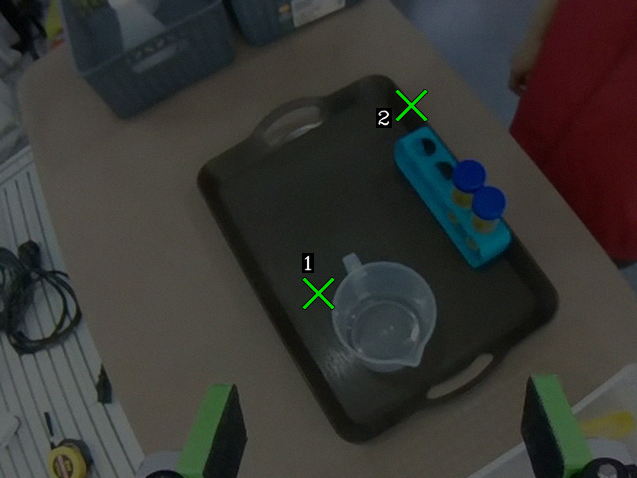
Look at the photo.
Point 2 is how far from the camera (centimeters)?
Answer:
64.8
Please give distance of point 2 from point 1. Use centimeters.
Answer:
26.2
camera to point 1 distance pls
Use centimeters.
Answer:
60.5
